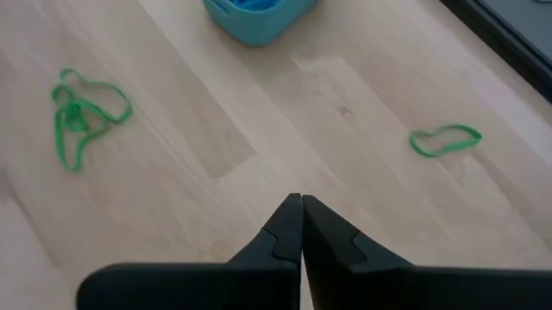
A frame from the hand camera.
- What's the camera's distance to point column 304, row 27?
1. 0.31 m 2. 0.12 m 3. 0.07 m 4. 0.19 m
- 1.
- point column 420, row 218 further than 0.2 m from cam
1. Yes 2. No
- 1.
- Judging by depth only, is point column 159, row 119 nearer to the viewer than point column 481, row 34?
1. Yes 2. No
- 1.
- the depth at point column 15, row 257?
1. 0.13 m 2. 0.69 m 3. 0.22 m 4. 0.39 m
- 3.
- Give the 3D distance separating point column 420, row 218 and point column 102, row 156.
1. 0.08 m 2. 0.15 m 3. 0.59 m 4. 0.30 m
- 4.
